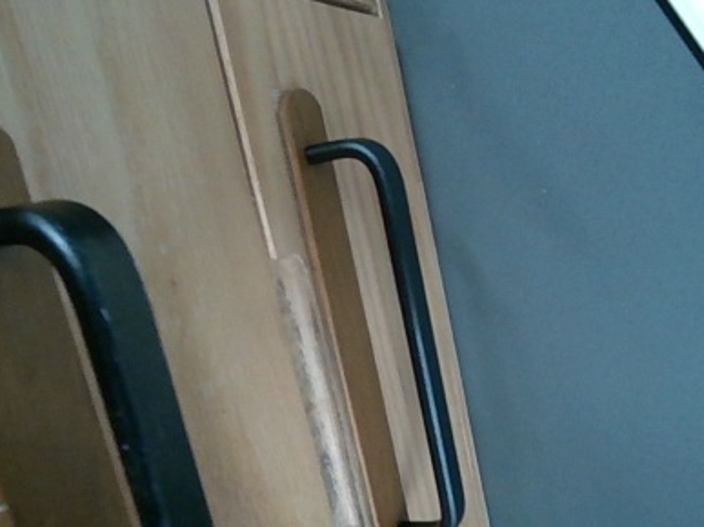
1. In this picture, how far from the camera is the point at x=344, y=404 (millimeters)?
around 271 mm
2. How far does the camera sit from the point at x=139, y=180 (millimeters)?
around 188 mm
3. depth of the point at x=368, y=280
Measure in millimeters.
around 299 mm
4. Need depth of the point at x=384, y=306 from the camera. Measure in millimeters.
around 309 mm
5. What margin of depth does the point at x=532, y=95 have over the point at x=264, y=120 (millimeters)?
around 107 mm
6. What depth would a depth sensor at the camera report for the point at x=122, y=429 (millimeters)?
around 126 mm
7. What's the 3D distance the point at x=532, y=95 to the point at x=344, y=404 (millimeters)?
around 188 mm
8. Distance between the point at x=264, y=120 and the point at x=384, y=306 please
Measure in millimeters.
around 101 mm
